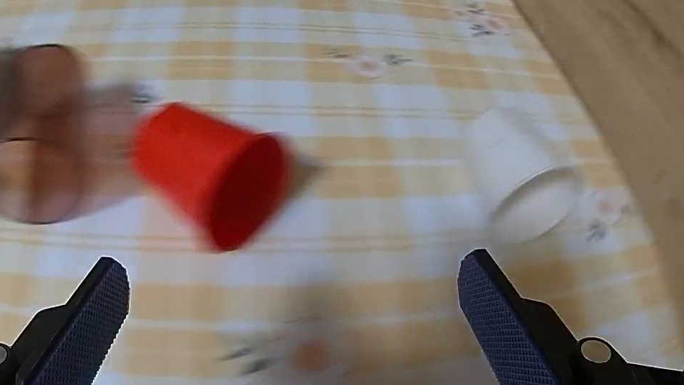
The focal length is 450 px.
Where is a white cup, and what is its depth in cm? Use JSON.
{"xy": [531, 191], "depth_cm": 23.2}
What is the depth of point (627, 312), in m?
0.21
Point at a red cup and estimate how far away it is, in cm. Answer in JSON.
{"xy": [190, 165], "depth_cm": 19.9}
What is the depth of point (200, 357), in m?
0.19
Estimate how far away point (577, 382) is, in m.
0.06
